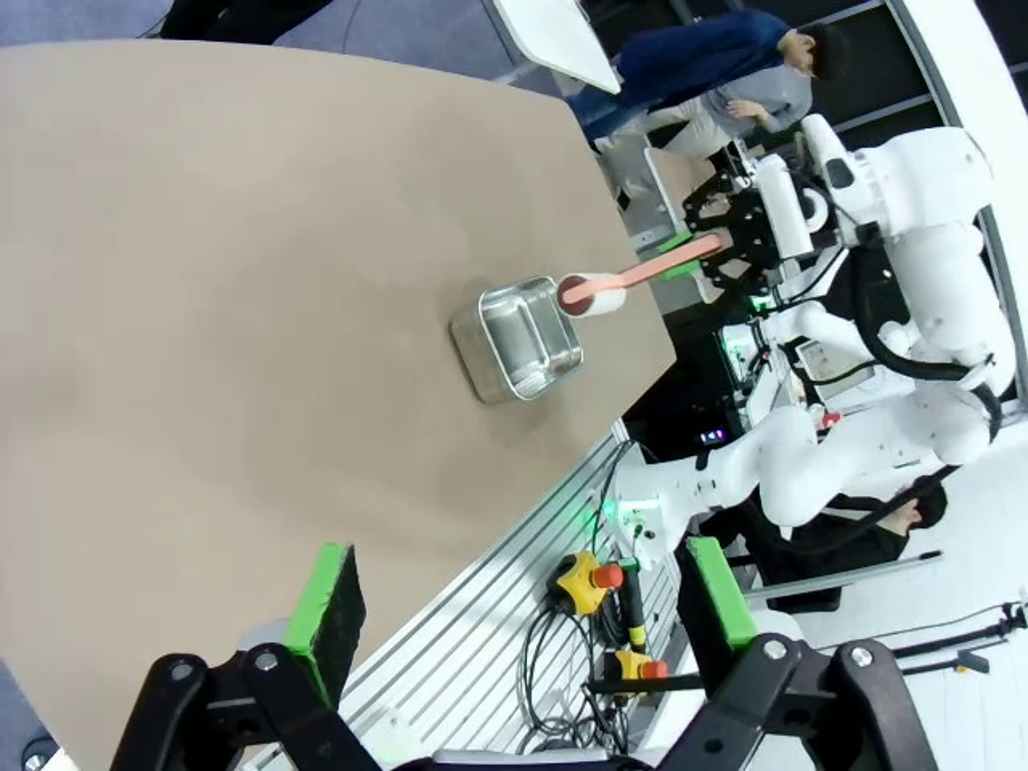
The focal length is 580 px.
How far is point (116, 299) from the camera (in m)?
0.351
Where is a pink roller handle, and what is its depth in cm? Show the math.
Pixel: (704, 244)
Opposite edges: (563, 302), (722, 240)
Span in the image = sqrt((722 - 563)^2 + (302 - 240)^2) = 171 px
Real span: about 17.3 cm
Depth = focal length * real span / span in the image = 580 * 17.3 / 171 = 58.7 cm
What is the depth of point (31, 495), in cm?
27.3
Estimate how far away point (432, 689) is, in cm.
66.2
